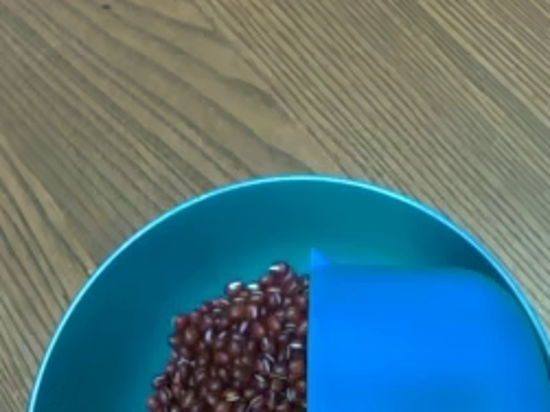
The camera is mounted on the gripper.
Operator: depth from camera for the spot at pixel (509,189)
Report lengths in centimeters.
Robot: Around 33.1 centimeters
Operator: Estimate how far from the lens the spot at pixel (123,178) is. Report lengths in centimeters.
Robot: Around 36.1 centimeters
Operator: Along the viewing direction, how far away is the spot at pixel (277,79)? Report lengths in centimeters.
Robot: Around 36.7 centimeters
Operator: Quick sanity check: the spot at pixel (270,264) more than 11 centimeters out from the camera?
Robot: Yes
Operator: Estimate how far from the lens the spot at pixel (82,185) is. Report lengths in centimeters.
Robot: Around 36.3 centimeters
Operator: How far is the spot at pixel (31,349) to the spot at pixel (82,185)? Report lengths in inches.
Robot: Around 3.3 inches
